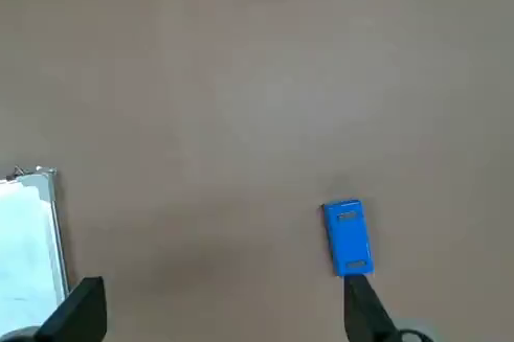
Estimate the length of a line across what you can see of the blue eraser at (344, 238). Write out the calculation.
True span ≈ 5.8 cm
Endpoints: (329, 241), (368, 234)
Span in pixels = √((368 − 329)² + (241 − 234)²) = 40 px
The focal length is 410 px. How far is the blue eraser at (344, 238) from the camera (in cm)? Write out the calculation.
Distance = focal length × true span ÷ span in pixels = 410 × 5.8 ÷ 40 = 59.5 cm
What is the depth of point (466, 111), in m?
0.630
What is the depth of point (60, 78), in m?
0.625
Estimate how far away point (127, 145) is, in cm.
62.4
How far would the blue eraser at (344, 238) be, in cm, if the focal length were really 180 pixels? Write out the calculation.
Distance = focal length × true span ÷ span in pixels = 180 × 5.8 ÷ 40 = 26.1 cm
